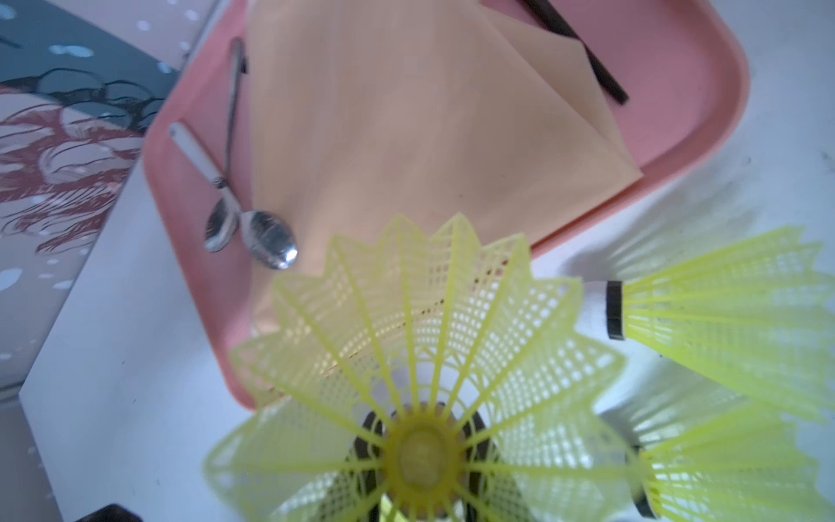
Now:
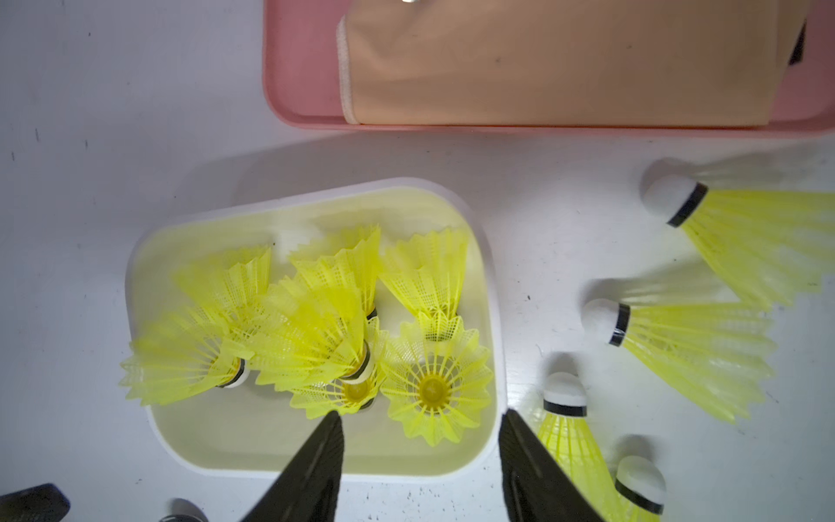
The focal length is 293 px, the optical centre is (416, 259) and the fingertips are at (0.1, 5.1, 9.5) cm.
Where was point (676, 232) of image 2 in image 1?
[627, 342]
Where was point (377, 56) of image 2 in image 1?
[280, 328]
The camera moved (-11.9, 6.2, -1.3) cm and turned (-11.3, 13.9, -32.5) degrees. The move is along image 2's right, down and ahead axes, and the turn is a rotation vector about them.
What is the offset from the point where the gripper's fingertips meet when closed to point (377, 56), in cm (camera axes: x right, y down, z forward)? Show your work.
In image 1: (280, 328)
Lens distortion: small
Corrected for the turn = (280, 328) rotated by (11.3, -13.9, 32.5) degrees = (181, 159)
Shift in x = 181 − 377 = -196 px
Pixels from centre = 181 − 416 = -235 px
Depth = (focal length × move right − pixels from centre × move ahead) / shift = (293 × (-11.9) − (-235) × (-1.3)) / (-196) = (-3486.7 − 305.5) / (-196) = -3792.2 / (-196) = 19.3 cm
Right of the camera ≈ -2.6 cm
Down from the camera ≈ -12.4 cm
From the fingertips = (right, down, depth) − fingertips = (-2.6, -12.4, 19.3) − (0.1, 5.1, 9.5) = (-2.7, -17.5, 9.8) cm
Would the fingertips close on that exact spot? no
